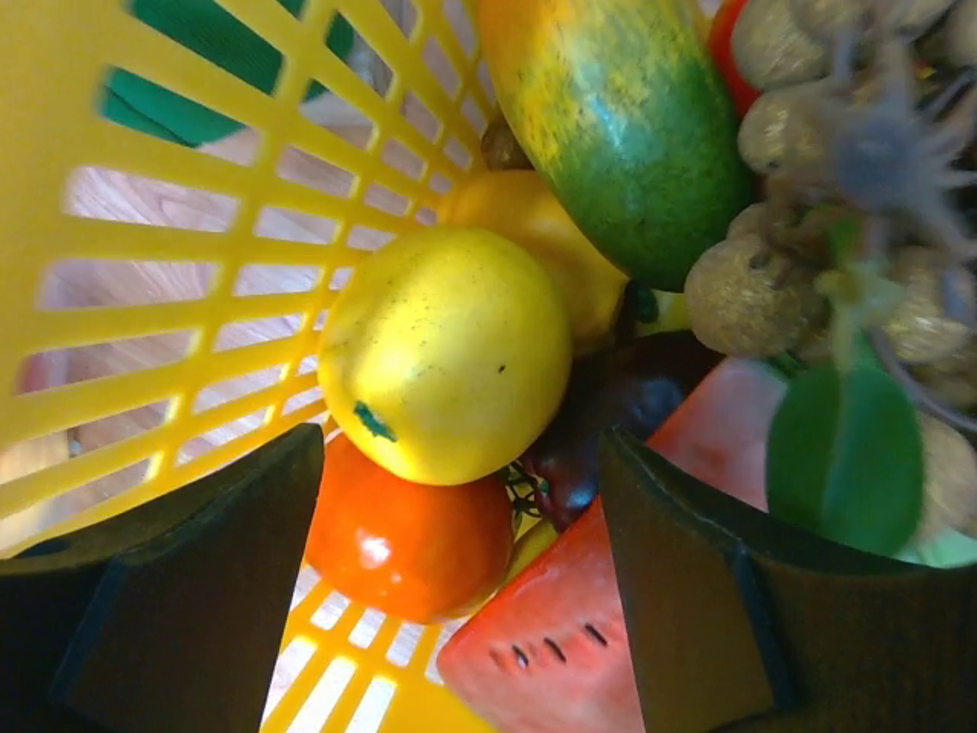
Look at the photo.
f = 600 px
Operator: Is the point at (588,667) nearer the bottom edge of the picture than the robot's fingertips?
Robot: Yes.
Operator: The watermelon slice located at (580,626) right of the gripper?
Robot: Yes.
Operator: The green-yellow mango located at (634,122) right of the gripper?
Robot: Yes.
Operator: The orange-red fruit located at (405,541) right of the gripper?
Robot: No.
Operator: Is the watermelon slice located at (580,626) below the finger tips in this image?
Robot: Yes.
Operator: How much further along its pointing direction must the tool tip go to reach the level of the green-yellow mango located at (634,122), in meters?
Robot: 0.065 meters.
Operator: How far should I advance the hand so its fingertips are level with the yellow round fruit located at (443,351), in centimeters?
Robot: 2.4 centimeters.
